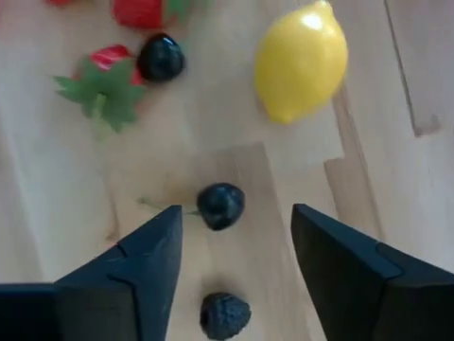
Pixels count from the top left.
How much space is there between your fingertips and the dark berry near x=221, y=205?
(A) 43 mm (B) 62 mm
(A)
